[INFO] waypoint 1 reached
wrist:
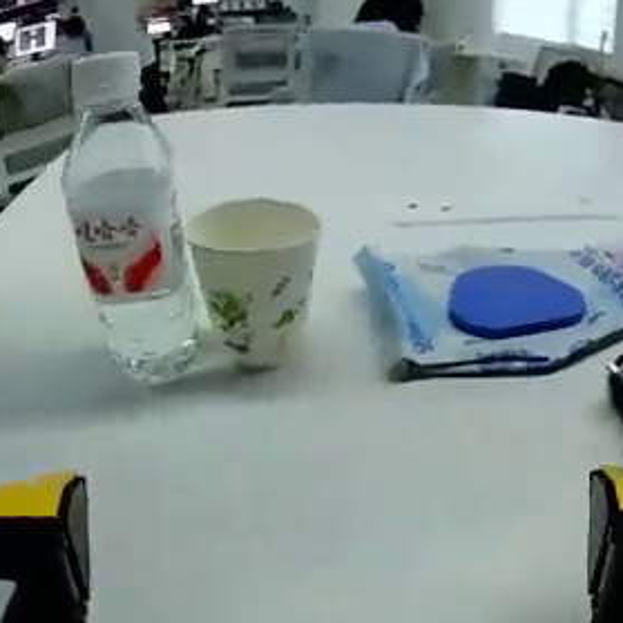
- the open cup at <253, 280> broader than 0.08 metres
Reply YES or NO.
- NO
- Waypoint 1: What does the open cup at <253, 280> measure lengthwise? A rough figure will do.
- about 0.10 metres
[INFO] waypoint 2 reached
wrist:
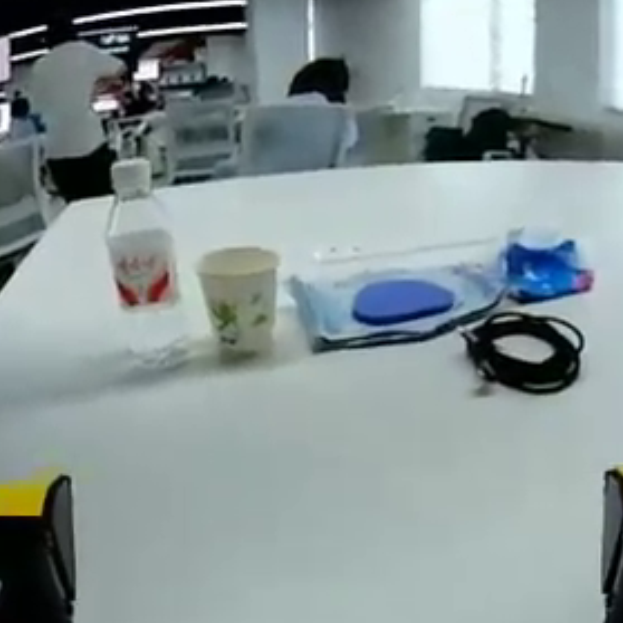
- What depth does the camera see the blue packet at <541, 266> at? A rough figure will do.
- about 0.53 metres
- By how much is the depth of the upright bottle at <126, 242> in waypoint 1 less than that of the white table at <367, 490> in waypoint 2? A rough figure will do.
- 0.06 metres
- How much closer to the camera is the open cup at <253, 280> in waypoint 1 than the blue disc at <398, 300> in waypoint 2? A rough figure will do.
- 0.25 metres
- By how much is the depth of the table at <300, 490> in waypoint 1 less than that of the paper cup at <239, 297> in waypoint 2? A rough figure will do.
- 0.19 metres
